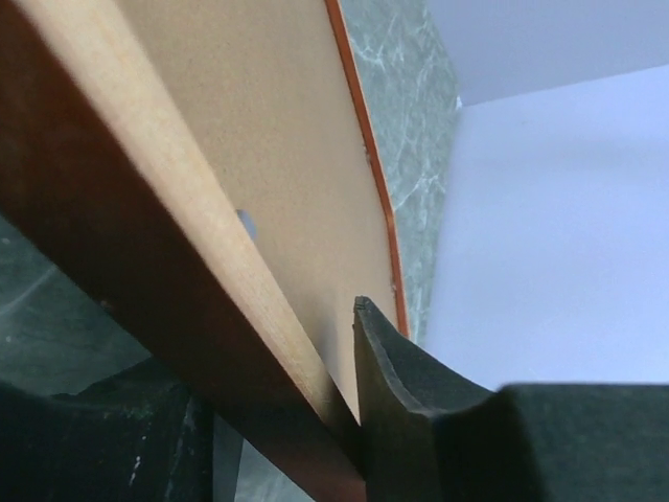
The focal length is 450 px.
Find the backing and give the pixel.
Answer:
(267, 136)

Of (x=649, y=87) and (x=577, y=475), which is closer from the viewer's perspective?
(x=577, y=475)

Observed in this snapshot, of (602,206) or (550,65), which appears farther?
(550,65)

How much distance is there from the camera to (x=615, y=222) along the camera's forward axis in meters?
0.612

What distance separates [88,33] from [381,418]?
0.066 metres

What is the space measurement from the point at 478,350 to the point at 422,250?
6.22 inches

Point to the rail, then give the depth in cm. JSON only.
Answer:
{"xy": [78, 209], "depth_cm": 5.0}

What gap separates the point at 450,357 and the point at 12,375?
550 mm

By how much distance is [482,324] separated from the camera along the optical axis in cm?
64.1

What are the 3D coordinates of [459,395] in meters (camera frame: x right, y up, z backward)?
(0.020, -0.023, -0.073)

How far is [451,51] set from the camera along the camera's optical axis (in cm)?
73.6

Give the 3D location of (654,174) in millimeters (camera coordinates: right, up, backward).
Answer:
(429, 103, -614)

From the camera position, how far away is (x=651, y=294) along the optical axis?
554mm

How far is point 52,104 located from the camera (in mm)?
42

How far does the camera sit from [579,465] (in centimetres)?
3.0

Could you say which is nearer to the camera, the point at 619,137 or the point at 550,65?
the point at 619,137

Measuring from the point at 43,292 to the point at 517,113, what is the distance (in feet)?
2.494

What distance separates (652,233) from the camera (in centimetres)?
58.3

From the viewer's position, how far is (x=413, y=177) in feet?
1.970
